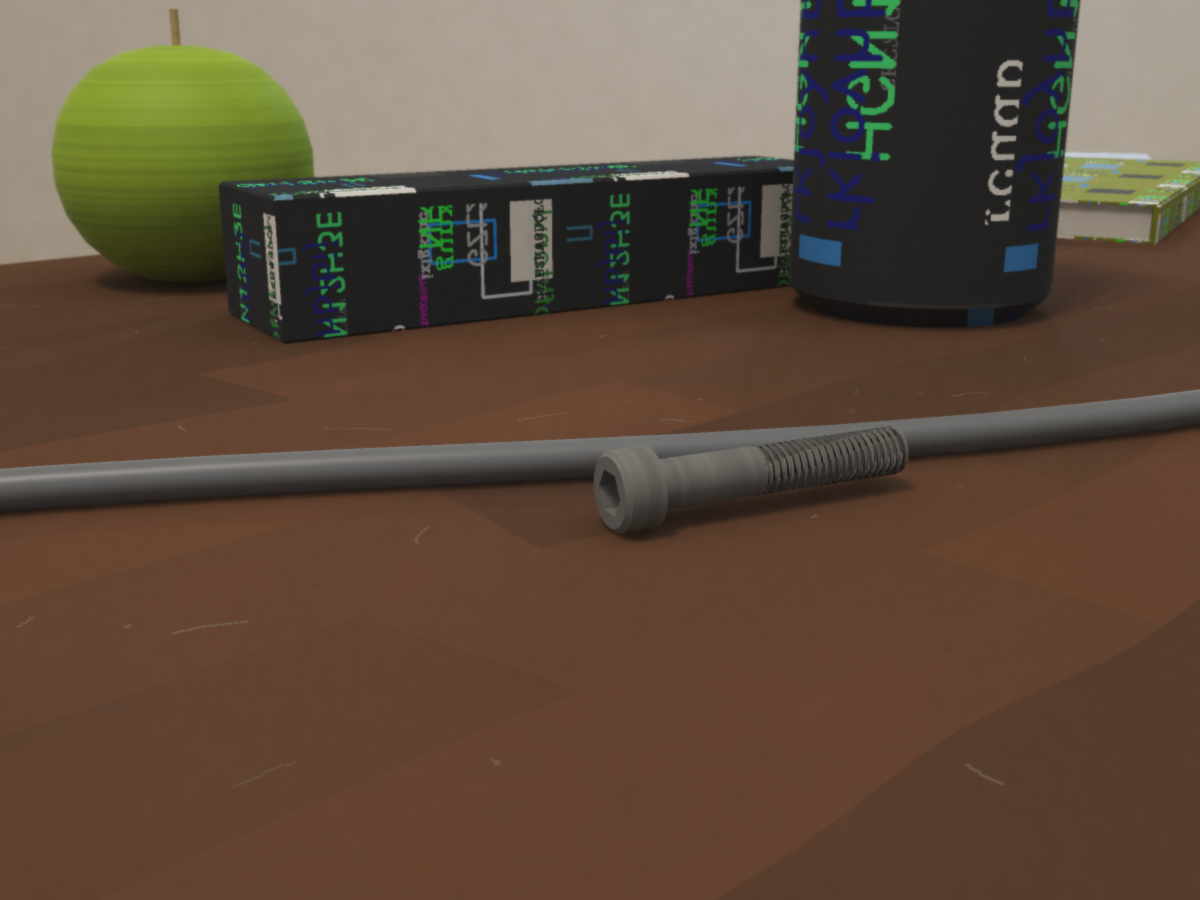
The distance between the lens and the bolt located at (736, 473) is 20 centimetres.
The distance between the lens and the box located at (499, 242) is 35 centimetres.
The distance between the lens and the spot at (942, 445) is 23 centimetres.
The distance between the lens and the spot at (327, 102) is 289 centimetres.
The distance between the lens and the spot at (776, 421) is 26 centimetres.
